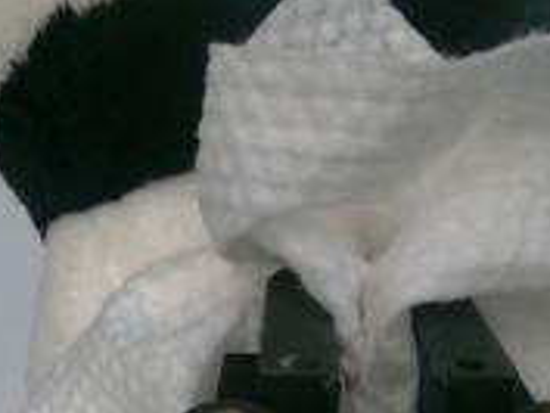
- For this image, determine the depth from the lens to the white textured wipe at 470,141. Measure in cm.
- The depth of the white textured wipe at 470,141 is 8.9cm.
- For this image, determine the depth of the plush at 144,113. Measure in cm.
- The depth of the plush at 144,113 is 11.2cm.
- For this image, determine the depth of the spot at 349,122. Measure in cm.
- The depth of the spot at 349,122 is 8.2cm.
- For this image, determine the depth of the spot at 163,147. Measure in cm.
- The depth of the spot at 163,147 is 10.8cm.
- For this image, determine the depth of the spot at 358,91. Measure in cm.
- The depth of the spot at 358,91 is 8.0cm.
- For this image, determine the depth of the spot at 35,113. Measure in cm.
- The depth of the spot at 35,113 is 13.5cm.
